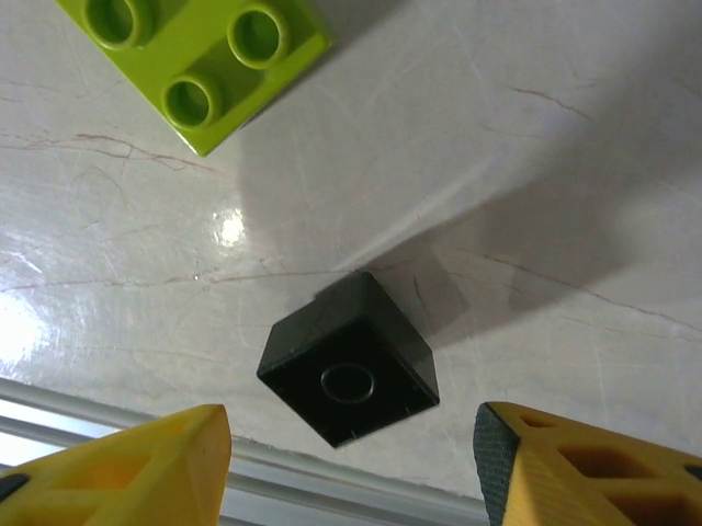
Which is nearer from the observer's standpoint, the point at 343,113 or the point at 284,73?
the point at 284,73

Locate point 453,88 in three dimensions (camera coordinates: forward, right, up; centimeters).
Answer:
(8.8, 2.2, 3.6)

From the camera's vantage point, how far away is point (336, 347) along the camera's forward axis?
97 millimetres

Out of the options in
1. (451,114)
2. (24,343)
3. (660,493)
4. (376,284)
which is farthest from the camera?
(24,343)

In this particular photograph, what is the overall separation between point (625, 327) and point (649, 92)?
61 millimetres

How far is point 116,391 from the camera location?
14.0 centimetres

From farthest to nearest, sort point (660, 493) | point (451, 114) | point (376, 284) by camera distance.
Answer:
point (376, 284), point (451, 114), point (660, 493)

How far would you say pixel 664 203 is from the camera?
9.7cm

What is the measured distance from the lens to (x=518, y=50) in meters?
0.084

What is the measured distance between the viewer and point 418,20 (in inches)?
3.26

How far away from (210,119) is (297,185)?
0.032m

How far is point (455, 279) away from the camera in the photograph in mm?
111

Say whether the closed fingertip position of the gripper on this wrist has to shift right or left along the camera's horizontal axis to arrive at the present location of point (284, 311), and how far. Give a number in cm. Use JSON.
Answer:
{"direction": "left", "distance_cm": 1.8}

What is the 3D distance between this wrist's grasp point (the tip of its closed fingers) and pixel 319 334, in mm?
21

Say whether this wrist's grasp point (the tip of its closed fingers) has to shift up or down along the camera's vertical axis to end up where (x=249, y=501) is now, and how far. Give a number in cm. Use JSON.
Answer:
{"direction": "down", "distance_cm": 5.5}

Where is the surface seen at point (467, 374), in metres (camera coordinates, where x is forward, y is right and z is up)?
(0.127, 0.036, -0.032)

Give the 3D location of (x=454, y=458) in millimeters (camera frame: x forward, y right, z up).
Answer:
(145, 37, -66)

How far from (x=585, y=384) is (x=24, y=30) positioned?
165mm

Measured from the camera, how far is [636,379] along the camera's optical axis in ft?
0.405

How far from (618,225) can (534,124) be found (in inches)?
1.31

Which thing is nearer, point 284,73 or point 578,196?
point 284,73

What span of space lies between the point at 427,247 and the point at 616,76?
52 mm

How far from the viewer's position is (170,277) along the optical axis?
117 mm

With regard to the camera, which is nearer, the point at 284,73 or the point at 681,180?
the point at 284,73

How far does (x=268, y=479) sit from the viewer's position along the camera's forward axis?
15.7 cm

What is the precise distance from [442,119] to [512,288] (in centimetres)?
4.8

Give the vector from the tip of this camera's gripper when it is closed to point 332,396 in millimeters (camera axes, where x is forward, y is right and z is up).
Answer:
(9, -5, 4)
